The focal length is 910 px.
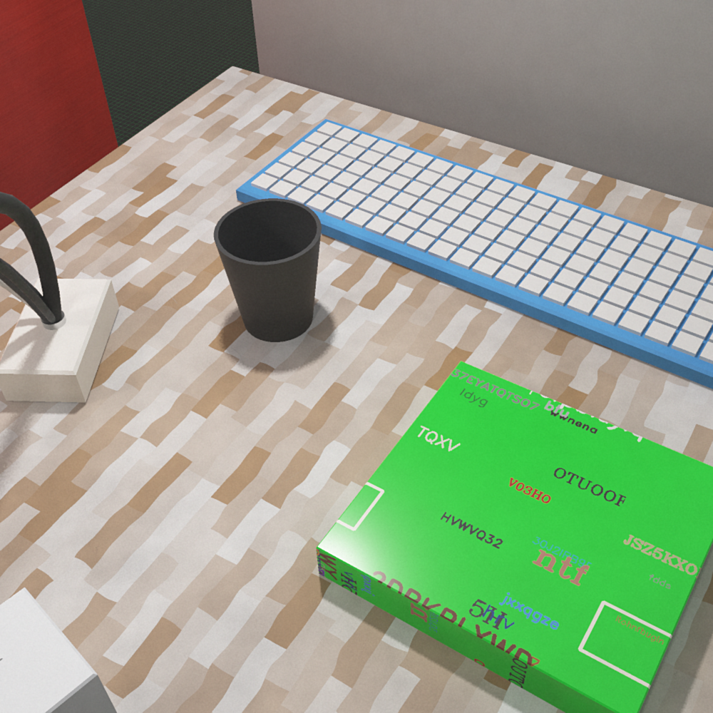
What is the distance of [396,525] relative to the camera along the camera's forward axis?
0.504 metres

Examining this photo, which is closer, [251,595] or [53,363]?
[251,595]

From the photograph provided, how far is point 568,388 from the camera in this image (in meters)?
0.609

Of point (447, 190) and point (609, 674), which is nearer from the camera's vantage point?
point (609, 674)

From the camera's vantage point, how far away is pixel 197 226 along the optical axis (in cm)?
74.6

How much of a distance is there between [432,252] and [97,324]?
0.821ft

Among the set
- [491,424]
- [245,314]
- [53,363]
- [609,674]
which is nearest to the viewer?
[609,674]

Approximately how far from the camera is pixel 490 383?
1.889 ft

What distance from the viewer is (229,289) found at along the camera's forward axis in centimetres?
69.0

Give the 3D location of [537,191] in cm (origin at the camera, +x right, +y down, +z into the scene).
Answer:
(14.8, -13.5, 74.3)

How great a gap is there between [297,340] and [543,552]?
24.4cm

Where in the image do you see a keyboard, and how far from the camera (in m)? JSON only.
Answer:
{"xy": [506, 244], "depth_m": 0.691}

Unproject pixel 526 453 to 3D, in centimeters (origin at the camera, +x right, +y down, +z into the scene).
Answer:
(10.0, 5.7, 53.6)

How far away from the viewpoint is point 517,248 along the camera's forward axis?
0.692 metres

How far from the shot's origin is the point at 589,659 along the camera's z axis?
44.6cm

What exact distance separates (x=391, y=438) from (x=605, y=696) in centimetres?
20.9

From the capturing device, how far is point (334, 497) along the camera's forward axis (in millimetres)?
552

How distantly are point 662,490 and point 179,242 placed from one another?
0.419 m
